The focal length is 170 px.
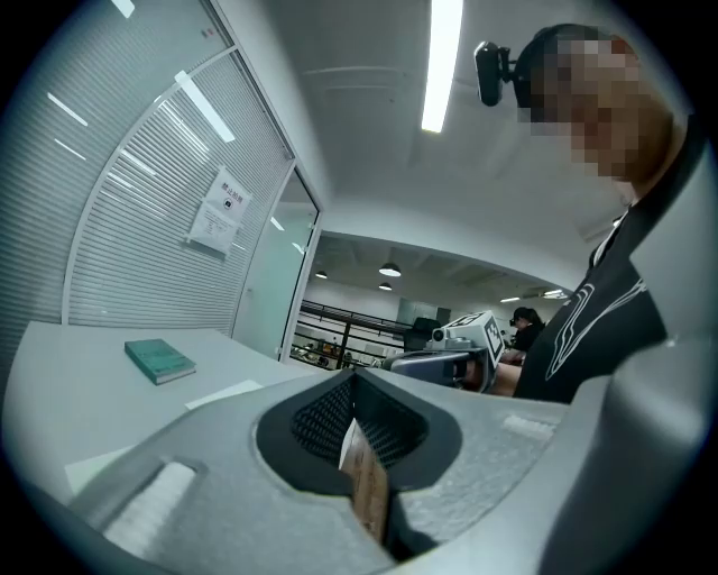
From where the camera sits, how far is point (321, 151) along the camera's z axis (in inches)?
70.33

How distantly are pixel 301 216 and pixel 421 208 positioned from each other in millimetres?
1735

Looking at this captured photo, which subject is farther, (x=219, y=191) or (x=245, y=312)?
(x=245, y=312)

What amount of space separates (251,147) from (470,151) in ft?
9.334

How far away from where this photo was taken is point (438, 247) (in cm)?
219.7

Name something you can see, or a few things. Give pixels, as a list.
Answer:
- book [158, 361]

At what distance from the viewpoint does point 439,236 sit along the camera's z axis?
2231mm

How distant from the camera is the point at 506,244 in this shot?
6.812ft

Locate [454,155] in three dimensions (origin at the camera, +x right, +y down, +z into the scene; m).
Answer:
(1.504, -2.025, 2.028)

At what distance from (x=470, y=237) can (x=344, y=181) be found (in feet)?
7.206

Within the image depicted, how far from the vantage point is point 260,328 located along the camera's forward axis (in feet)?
5.233

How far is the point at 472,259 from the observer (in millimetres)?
2133

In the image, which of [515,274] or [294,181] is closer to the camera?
[294,181]

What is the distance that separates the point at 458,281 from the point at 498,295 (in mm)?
1383

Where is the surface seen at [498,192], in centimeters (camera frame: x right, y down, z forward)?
(248.0, -164.9, 225.0)

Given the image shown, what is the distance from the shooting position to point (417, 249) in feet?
7.627

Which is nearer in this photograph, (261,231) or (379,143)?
(261,231)

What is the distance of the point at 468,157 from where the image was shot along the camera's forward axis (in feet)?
6.510
